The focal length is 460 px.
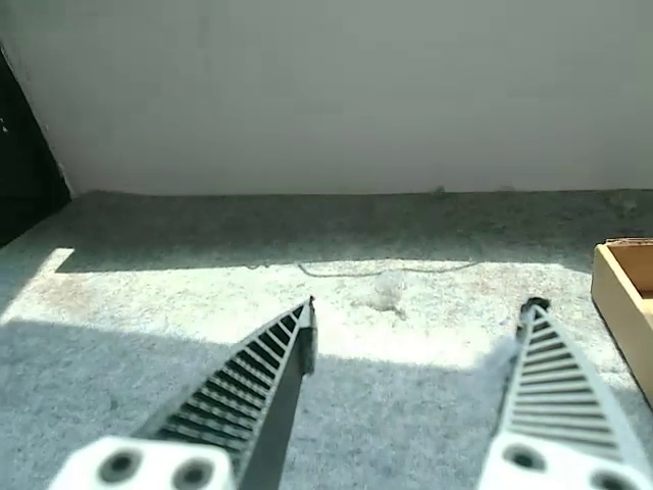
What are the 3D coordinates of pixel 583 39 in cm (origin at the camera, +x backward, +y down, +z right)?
(-36.8, -16.4, 20.5)

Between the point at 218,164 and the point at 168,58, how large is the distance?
0.382 feet

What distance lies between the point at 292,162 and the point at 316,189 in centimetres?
3.9

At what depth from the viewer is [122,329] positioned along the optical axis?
0.361 meters

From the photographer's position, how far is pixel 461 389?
27.0 centimetres

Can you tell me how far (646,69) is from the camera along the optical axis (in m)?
0.369

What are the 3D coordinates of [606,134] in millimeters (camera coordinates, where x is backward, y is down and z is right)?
(-403, -96, 244)

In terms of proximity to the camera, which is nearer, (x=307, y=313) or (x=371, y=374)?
(x=307, y=313)

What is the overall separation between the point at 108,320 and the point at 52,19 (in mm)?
317

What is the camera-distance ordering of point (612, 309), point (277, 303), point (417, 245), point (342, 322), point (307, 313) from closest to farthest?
point (307, 313) < point (612, 309) < point (342, 322) < point (277, 303) < point (417, 245)

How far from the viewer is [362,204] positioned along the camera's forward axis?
18.53 inches

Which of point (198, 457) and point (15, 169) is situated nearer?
point (198, 457)

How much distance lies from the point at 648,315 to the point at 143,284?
14.52 inches

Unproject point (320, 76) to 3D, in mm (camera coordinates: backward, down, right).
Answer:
(-435, -158, -5)

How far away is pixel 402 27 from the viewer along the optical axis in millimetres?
395

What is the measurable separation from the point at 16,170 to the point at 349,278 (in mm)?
406

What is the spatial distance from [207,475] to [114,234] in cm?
46.7

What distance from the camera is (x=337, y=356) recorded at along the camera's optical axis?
0.305 m

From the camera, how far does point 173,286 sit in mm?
399

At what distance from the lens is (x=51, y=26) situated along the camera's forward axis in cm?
46.8

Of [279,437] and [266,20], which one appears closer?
[279,437]

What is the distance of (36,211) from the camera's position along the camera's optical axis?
1.769 feet

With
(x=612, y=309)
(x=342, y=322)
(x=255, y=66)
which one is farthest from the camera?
(x=255, y=66)
